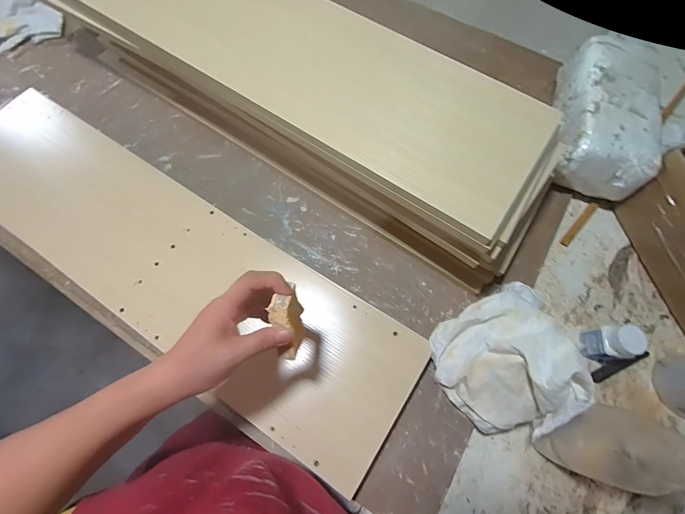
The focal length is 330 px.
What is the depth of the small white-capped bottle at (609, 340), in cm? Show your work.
Endpoints: (580, 346), (647, 340)
Actual size: about 9.0 cm
Size in pixels = sqrt((647 - 580)^2 + (346 - 340)^2) = 67 px
Depth = focal length * actual size / size in pixels = 330 * 9.0 / 67 = 44.3 cm
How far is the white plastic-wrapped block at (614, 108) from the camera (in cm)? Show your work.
Endpoints: (607, 35), (607, 200)
Actual size: about 25.9 cm
Size in pixels = 200 - 35 = 165 px
Depth = focal length * actual size / size in pixels = 330 * 25.9 / 165 = 51.8 cm
